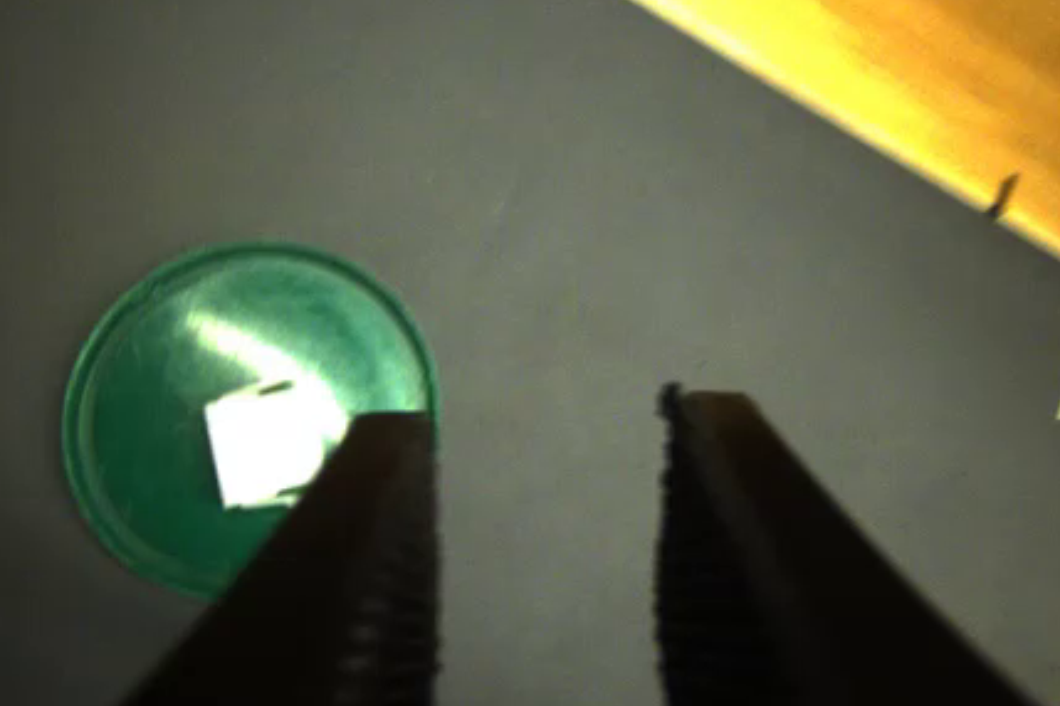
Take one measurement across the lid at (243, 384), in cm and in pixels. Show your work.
True size: about 6.7 cm
Edges: (83, 515), (371, 282)
Size in the image = sqrt((371 - 83)^2 + (515 - 282)^2) = 370 px
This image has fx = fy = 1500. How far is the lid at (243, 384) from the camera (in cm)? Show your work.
Distance = focal length * true size / size in the image = 1500 * 6.7 / 370 = 27.2 cm
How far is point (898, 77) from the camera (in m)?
0.315
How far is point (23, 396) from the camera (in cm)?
27.4
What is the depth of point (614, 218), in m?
0.298
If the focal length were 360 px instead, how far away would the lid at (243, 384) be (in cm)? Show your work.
Distance = focal length * true size / size in the image = 360 * 6.7 / 370 = 6.5 cm
